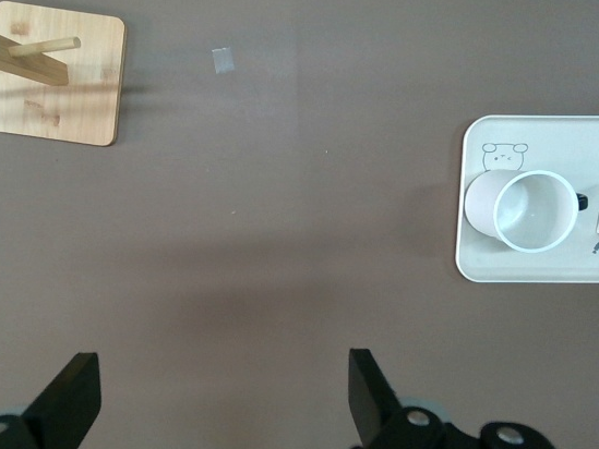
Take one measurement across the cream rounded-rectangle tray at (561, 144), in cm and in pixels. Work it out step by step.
Real size ≈ 22.0 cm
Edges: (527, 116), (527, 281)
Apparent size = 281 − 116 = 165 px
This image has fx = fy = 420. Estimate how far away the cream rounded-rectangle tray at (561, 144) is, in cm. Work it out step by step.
Depth = focal length × real size ÷ apparent size = 420 × 22.0 ÷ 165 = 56.0 cm
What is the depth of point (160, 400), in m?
0.590
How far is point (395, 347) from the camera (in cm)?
57.9
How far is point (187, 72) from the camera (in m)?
0.535
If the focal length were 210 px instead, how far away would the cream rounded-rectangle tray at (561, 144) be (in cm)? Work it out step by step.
Depth = focal length × real size ÷ apparent size = 210 × 22.0 ÷ 165 = 28.0 cm
